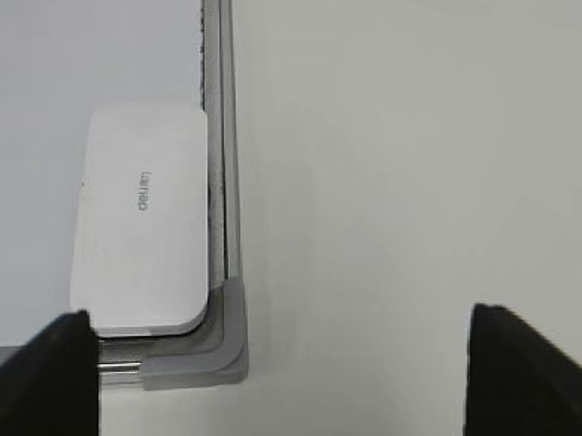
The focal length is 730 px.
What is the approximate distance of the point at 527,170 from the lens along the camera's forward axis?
0.42 metres

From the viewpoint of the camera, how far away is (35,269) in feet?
1.19

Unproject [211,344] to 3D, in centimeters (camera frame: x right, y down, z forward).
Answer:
(-3.6, 5.7, 33.3)

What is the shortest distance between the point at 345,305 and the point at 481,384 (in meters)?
0.25

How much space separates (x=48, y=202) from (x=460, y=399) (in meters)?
0.23

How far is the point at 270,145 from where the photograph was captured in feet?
1.38

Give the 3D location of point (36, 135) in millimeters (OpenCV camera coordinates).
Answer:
(-143, -47, 411)

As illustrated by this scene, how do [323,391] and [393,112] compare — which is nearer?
[323,391]

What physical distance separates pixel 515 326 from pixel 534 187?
1.054 feet

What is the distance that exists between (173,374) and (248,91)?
188 mm

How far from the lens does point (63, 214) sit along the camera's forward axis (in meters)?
0.38

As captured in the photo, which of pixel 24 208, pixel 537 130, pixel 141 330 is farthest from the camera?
pixel 537 130

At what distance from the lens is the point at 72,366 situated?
103 mm

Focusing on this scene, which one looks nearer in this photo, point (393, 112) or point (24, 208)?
point (24, 208)

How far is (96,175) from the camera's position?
1.184 feet

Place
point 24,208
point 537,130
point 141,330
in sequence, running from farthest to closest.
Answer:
point 537,130, point 24,208, point 141,330

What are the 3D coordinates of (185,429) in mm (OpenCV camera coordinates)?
(-46, 93, 325)

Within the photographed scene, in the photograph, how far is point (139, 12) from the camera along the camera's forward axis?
47.4cm

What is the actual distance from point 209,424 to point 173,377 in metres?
0.03

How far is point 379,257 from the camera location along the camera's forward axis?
381 millimetres

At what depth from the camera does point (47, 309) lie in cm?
35.1

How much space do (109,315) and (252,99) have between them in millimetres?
176

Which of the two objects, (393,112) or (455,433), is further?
(393,112)
